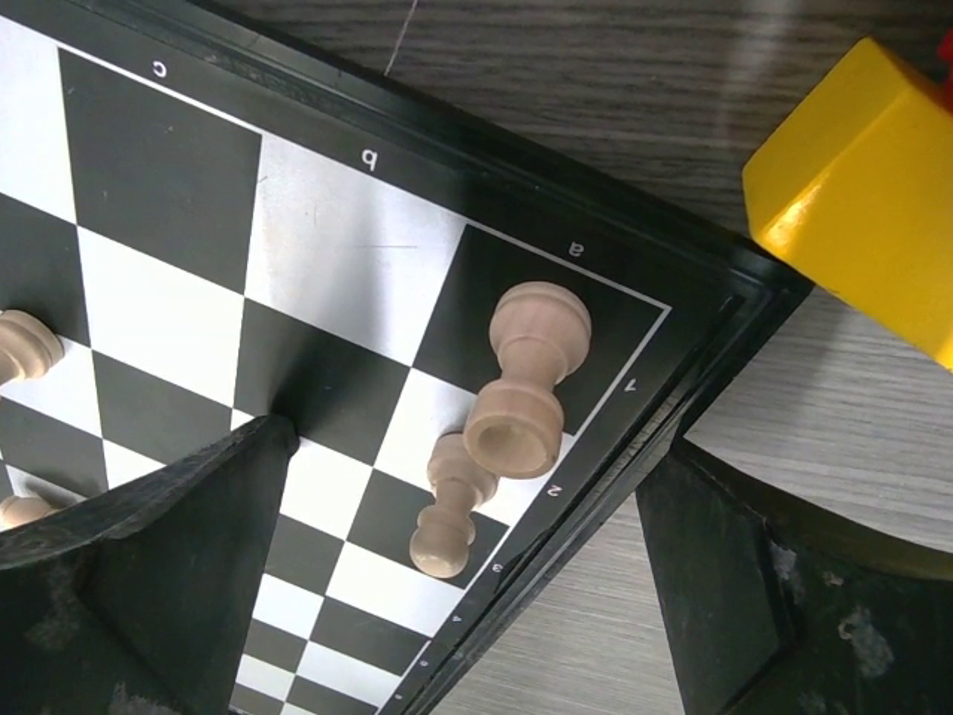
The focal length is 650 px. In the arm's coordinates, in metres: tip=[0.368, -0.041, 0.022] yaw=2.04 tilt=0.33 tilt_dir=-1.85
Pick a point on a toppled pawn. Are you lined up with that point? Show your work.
Toppled pawn: at (20, 346)
Where the gripper would land: (455, 432)
Gap right in the image ≈ -0.100 m
Gap up in the image ≈ 0.017 m
Image right, in the arm's axes = (cos(yaw), sin(yaw)) = (cos(2.04), sin(2.04)) = (-0.452, 0.892)
Image up, in the arm's axes = (-sin(yaw), cos(yaw)) = (-0.892, -0.452)
Move = gap right × image right + gap up × image up = -0.100 × (-0.452, 0.892) + 0.017 × (-0.892, -0.452) = (0.030, -0.097) m
Goal = tip + move = (0.368, -0.041) + (0.030, -0.097) = (0.398, -0.138) m
Distance to move = √(0.030² + (-0.097)²) = 0.102 m
Lined up (within 0.02 m)? 0.102 ≥ 0.02, so no
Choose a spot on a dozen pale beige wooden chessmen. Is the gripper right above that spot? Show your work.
Dozen pale beige wooden chessmen: at (541, 321)
Where the gripper would land: (455, 432)
Gap right in the image ≈ 0.019 m
Gap up in the image ≈ 0.042 m
Image right, in the arm's axes = (cos(yaw), sin(yaw)) = (cos(2.04), sin(2.04)) = (-0.452, 0.892)
Image up, in the arm's axes = (-sin(yaw), cos(yaw)) = (-0.892, -0.452)
Move = gap right × image right + gap up × image up = 0.019 × (-0.452, 0.892) + 0.042 × (-0.892, -0.452) = (-0.046, -0.002) m
Goal = tip + move = (0.368, -0.041) + (-0.046, -0.002) = (0.322, -0.043) m
Distance to move = √((-0.046)² + (-0.002)²) = 0.046 m
Lined up (within 0.02 m)? 0.046 ≥ 0.02, so no
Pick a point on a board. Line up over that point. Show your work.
Board: at (133, 175)
Where the gripper would land: (455, 432)
Gap right in the image ≈ -0.060 m
Gap up in the image ≈ 0.059 m
Image right, in the arm's axes = (cos(yaw), sin(yaw)) = (cos(2.04), sin(2.04)) = (-0.452, 0.892)
Image up, in the arm's axes = (-sin(yaw), cos(yaw)) = (-0.892, -0.452)
Move = gap right × image right + gap up × image up = -0.060 × (-0.452, 0.892) + 0.059 × (-0.892, -0.452) = (-0.026, -0.080) m
Goal = tip + move = (0.368, -0.041) + (-0.026, -0.080) = (0.342, -0.121) m
Distance to move = √((-0.026)² + (-0.080)²) = 0.084 m
Lined up to begin with (within 0.02 m)? 0.084 ≥ 0.02, so no
